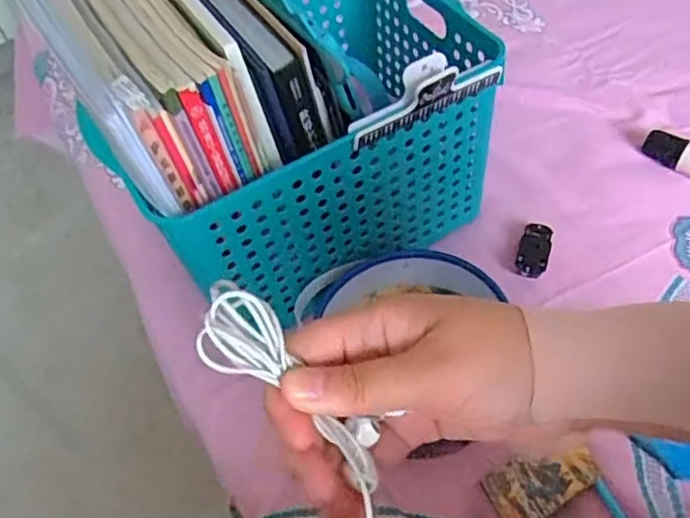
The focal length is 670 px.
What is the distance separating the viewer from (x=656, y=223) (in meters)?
0.71

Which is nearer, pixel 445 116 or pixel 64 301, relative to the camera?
pixel 445 116

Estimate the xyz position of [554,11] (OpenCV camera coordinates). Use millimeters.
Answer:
(302, -357, 947)

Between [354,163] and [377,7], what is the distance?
0.882ft

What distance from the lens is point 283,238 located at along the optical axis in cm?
58.3

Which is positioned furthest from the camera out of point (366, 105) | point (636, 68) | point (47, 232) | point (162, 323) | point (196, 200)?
point (47, 232)

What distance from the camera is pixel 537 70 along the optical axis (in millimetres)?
884

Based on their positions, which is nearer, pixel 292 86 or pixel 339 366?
pixel 339 366

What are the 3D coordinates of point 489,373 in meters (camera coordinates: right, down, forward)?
(0.052, 0.042, 0.240)

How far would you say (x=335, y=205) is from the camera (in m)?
0.59

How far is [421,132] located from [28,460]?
98.2 centimetres

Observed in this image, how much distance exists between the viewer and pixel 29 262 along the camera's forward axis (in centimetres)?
164.6

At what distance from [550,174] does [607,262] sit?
132 mm

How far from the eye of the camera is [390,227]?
65.5cm

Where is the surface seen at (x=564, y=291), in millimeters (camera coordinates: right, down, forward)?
(223, 33, 666)

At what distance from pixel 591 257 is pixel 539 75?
31.1 centimetres

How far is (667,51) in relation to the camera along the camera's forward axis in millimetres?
876

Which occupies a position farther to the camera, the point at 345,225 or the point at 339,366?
the point at 345,225

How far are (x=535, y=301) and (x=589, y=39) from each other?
17.57 inches

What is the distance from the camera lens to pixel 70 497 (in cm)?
115.3

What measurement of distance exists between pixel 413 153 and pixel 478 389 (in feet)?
1.24

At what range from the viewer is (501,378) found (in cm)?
24.0

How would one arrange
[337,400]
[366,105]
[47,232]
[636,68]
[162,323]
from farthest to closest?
[47,232], [636,68], [162,323], [366,105], [337,400]
